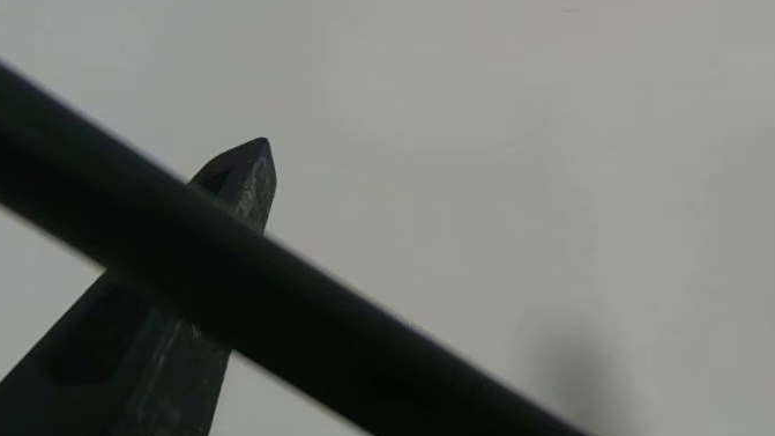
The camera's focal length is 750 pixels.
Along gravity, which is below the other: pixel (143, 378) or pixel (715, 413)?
pixel (715, 413)
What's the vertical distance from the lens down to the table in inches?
6.9 inches
